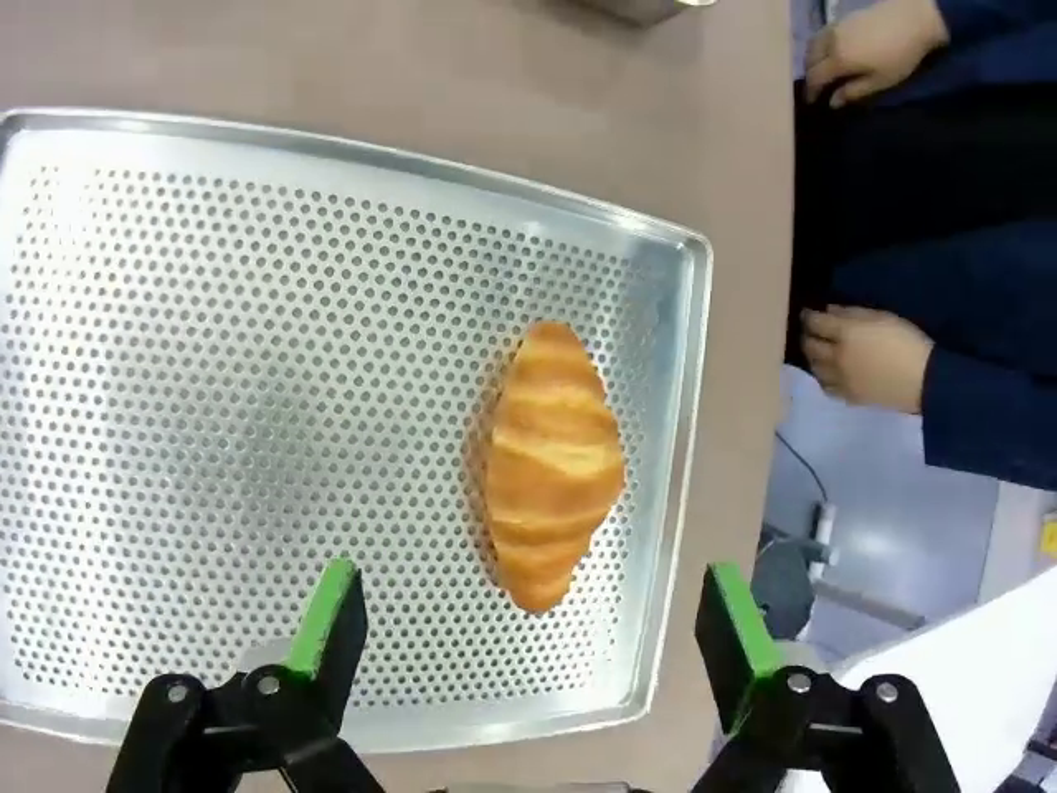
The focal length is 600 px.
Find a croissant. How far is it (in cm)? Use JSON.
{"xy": [555, 466], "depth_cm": 26.6}
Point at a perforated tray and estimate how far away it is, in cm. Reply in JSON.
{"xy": [197, 331], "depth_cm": 24.2}
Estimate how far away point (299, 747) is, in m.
0.076
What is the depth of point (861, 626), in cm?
165.1
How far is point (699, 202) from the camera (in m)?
0.351
